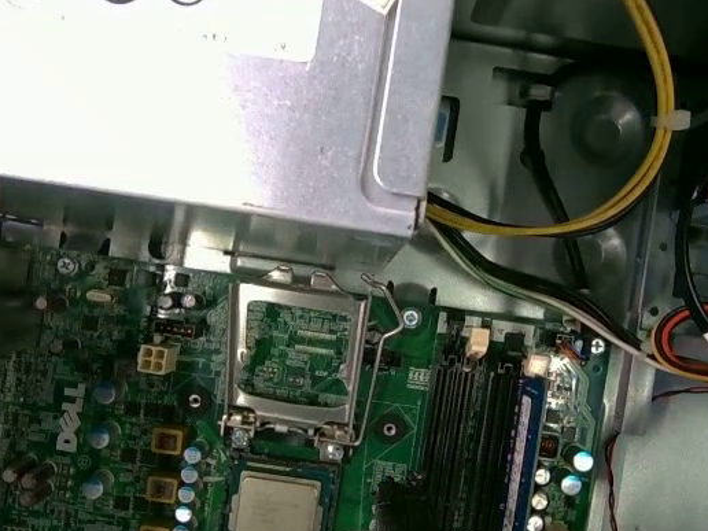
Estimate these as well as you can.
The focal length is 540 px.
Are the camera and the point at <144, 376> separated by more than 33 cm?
no

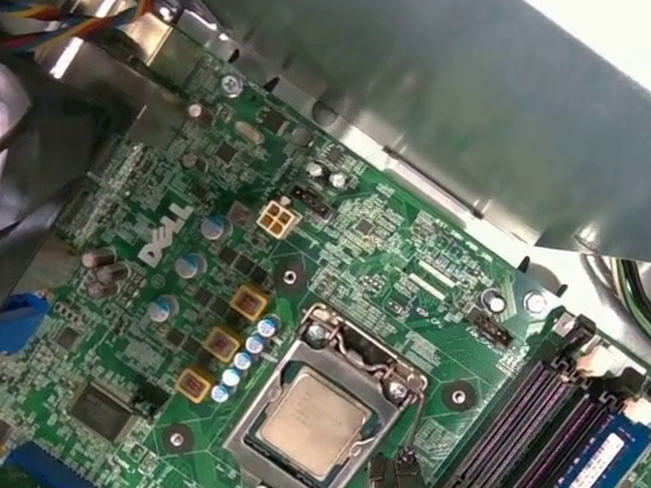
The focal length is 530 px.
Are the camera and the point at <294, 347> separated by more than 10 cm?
yes

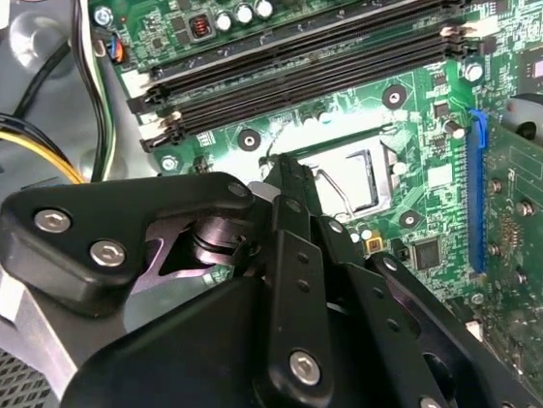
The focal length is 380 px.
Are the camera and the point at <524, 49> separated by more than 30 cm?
no

